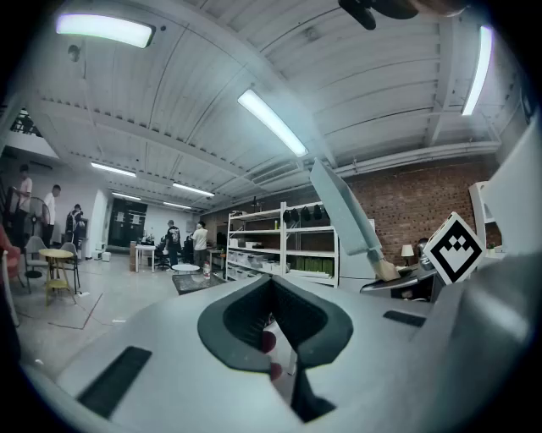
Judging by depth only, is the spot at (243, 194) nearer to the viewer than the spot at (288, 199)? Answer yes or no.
No
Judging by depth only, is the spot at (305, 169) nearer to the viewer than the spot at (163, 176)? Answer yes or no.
Yes
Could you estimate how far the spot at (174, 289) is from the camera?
Approx. 226 centimeters
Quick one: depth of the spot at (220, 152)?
Approx. 238 centimeters
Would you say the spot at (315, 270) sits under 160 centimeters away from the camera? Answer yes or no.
No
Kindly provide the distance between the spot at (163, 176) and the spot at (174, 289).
Approx. 322 centimeters
